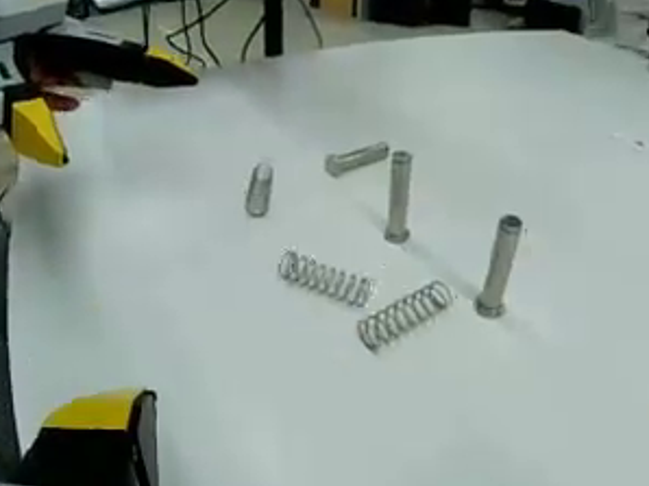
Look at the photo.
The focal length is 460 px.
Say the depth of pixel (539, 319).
Approximately 22.9 cm.
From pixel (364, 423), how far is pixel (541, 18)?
~467.0 cm
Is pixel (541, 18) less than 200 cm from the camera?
No
